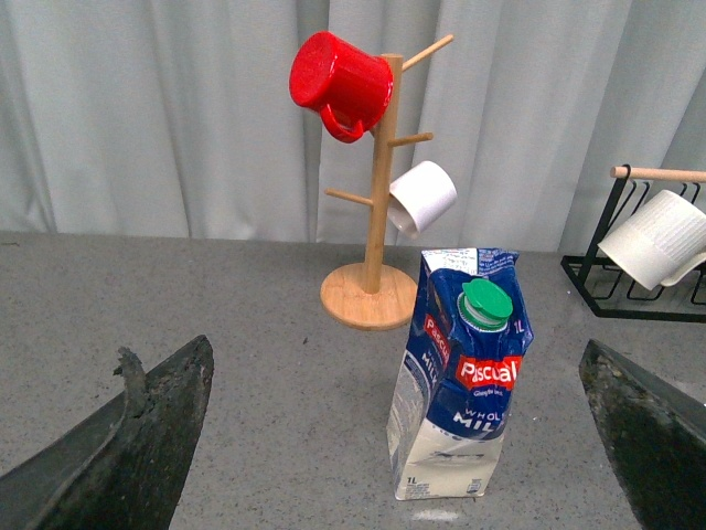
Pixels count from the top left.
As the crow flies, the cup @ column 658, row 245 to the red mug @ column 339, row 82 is 410 millimetres.
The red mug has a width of 93 millimetres.
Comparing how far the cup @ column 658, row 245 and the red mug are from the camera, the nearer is the red mug.
